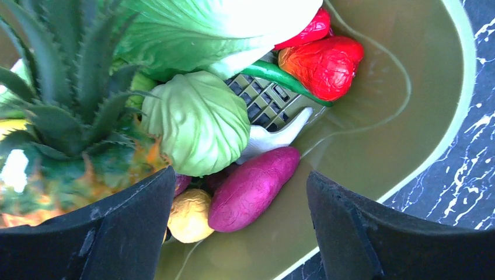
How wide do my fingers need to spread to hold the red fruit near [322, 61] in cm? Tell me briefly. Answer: Width-wise, the red fruit near [322, 61] comes in at 6.8 cm.
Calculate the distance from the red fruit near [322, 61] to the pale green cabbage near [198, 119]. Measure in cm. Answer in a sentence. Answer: The straight-line distance between the red fruit near [322, 61] and the pale green cabbage near [198, 119] is 11.8 cm.
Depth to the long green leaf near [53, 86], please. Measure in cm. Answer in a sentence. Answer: In this image, the depth of the long green leaf near [53, 86] is roughly 11.8 cm.
